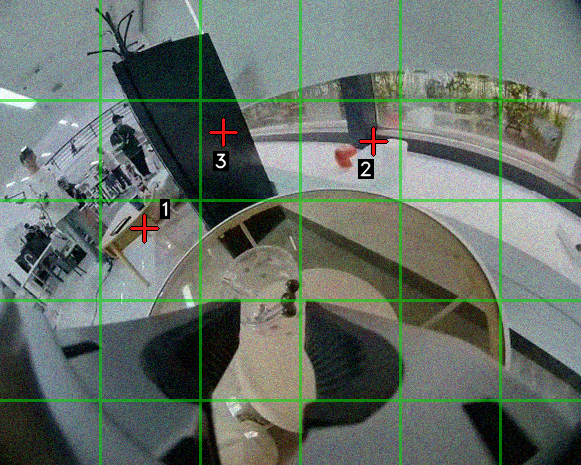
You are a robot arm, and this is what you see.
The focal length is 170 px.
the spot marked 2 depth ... 600 millimeters
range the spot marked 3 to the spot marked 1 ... 808 millimeters
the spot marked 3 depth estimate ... 595 millimeters
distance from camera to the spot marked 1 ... 843 millimeters
